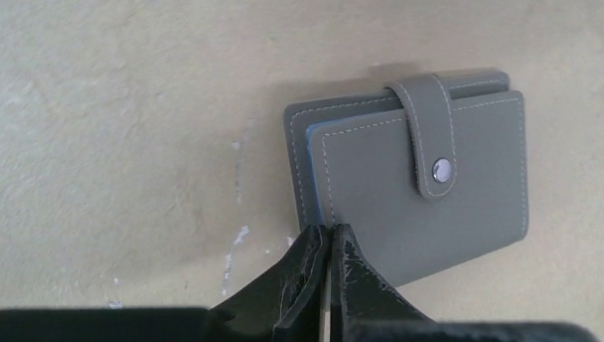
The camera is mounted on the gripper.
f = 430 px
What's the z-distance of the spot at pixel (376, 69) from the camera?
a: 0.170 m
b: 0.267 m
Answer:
a: 0.170 m
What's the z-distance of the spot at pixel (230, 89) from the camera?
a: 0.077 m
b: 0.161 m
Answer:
b: 0.161 m
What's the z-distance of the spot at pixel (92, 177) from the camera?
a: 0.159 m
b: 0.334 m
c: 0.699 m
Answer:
a: 0.159 m
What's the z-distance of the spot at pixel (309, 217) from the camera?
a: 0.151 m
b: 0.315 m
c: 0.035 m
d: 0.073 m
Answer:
a: 0.151 m
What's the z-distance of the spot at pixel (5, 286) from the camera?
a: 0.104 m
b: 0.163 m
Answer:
b: 0.163 m
